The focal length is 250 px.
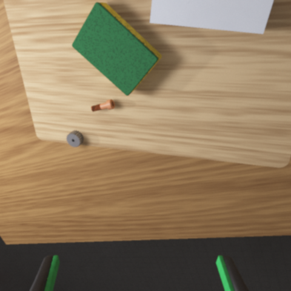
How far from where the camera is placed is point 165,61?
0.343 metres

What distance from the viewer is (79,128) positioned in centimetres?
43.1

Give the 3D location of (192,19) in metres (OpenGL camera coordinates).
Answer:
(0.049, 0.133, -0.264)

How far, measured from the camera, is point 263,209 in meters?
0.413

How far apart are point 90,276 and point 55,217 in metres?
1.635

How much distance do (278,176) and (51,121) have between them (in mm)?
381

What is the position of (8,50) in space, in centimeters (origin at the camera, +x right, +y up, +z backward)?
(-22.7, 15.7, -39.6)

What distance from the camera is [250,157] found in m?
0.377

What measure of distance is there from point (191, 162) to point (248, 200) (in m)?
0.109

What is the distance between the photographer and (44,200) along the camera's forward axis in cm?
54.8

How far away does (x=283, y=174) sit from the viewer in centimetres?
37.7

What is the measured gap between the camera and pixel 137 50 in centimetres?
31.7

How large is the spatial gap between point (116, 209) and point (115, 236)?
0.269 feet

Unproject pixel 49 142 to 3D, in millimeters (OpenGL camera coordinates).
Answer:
(-185, 6, -464)

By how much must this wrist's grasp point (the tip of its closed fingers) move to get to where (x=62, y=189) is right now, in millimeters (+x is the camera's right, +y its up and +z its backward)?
(-172, -40, -397)

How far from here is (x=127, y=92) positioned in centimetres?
34.7

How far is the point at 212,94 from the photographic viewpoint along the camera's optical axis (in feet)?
1.142

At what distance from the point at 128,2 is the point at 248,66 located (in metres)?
0.176

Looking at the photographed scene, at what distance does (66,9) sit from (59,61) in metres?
0.075
